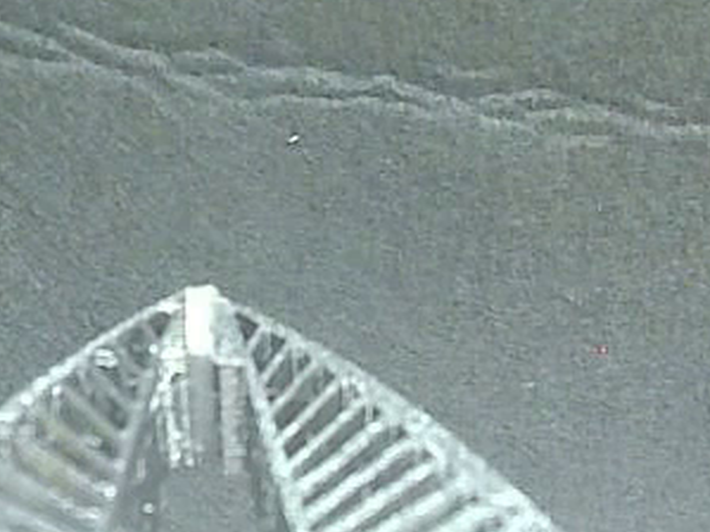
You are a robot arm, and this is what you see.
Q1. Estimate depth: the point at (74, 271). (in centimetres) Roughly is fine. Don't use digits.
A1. thirty-five centimetres

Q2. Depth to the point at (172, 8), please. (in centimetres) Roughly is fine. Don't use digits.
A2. thirty-three centimetres

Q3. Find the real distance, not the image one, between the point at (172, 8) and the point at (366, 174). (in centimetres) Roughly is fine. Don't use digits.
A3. eight centimetres

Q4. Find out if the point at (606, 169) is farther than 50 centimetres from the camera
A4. no

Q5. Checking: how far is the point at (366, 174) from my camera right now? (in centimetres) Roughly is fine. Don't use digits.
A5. thirty-two centimetres

